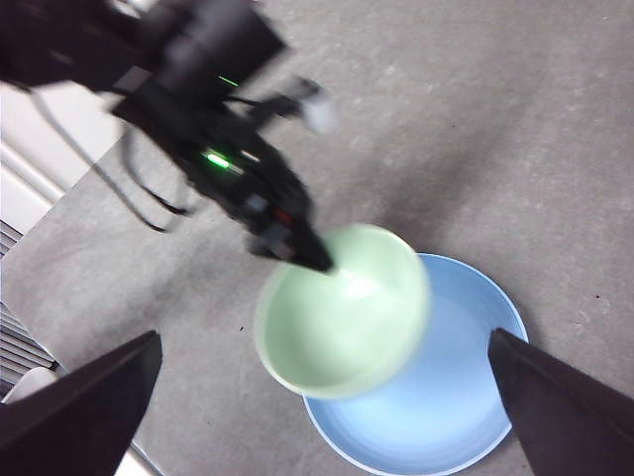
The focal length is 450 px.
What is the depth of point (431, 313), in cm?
42.6
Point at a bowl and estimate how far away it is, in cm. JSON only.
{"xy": [342, 312], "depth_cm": 37.0}
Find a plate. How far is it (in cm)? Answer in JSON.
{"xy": [446, 398], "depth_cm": 37.5}
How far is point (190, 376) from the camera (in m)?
0.48
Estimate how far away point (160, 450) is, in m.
0.44
